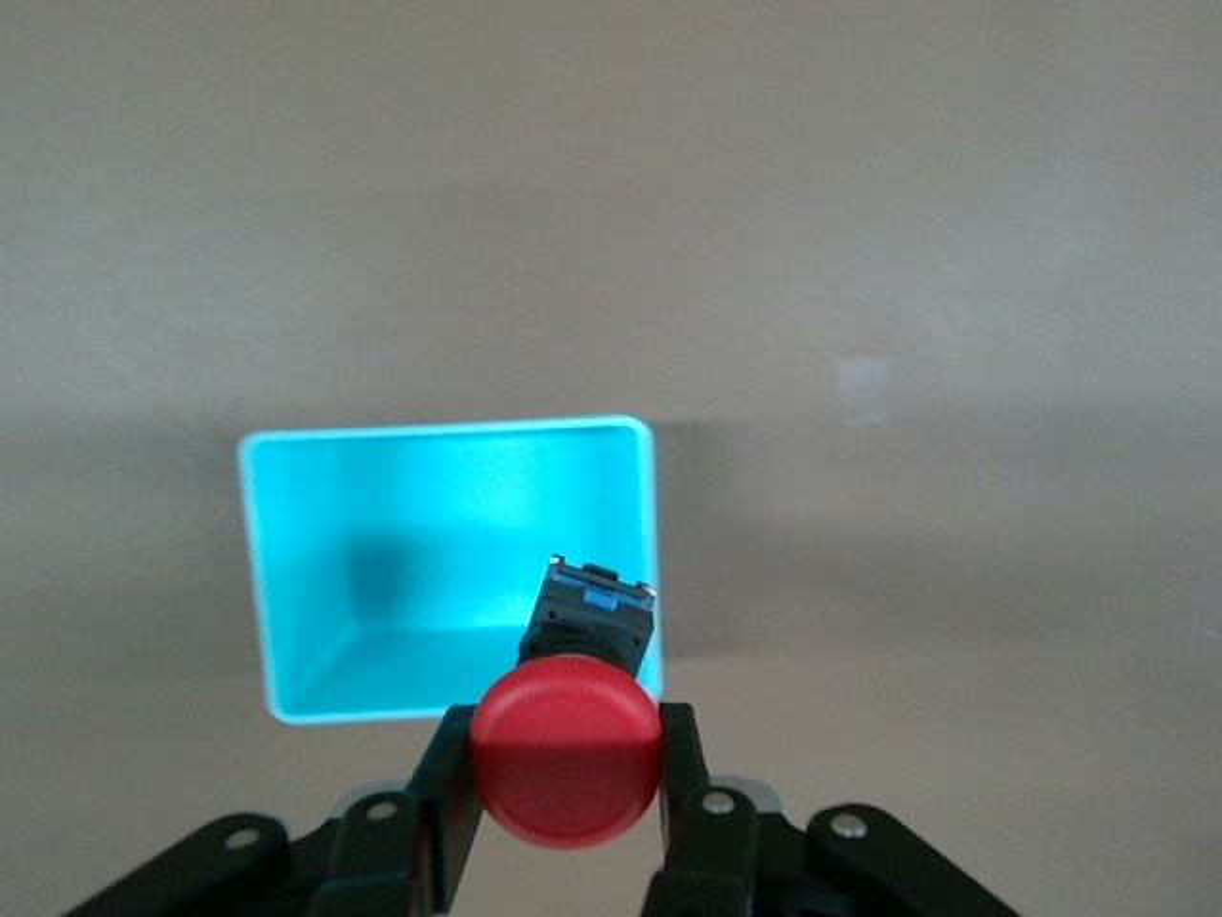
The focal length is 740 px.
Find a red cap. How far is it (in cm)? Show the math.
Pixel: (566, 734)
Opposite edges: (565, 656), (565, 847)
Apparent size = 847 − 656 = 191 px
True size ≈ 3.6 cm
Distance = focal length × true size / apparent size = 740 × 3.6 / 191 = 13.9 cm
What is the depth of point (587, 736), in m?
0.138
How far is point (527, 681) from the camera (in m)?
0.139
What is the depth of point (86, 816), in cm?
34.4
